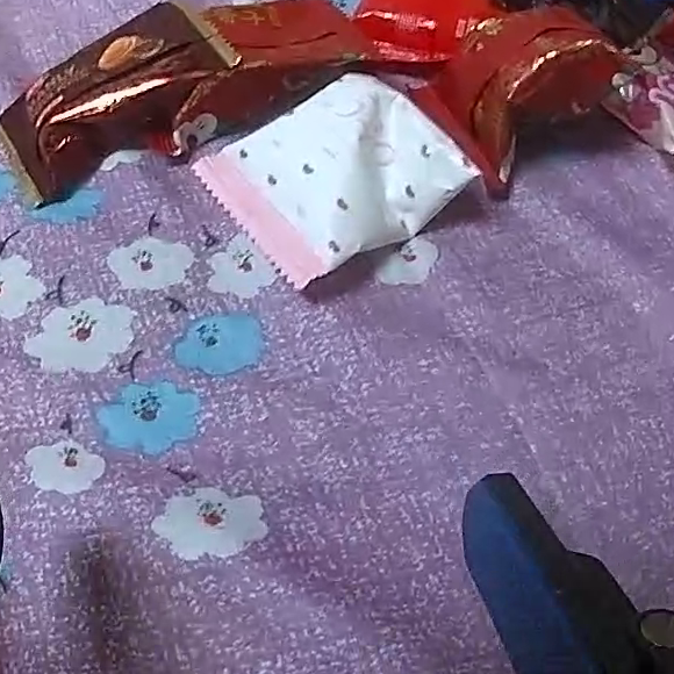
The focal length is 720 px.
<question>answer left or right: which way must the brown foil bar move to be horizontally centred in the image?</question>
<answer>Right</answer>
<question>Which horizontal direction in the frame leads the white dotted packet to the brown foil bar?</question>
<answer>Left</answer>
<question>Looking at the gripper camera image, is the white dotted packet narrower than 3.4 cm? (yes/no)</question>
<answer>No</answer>
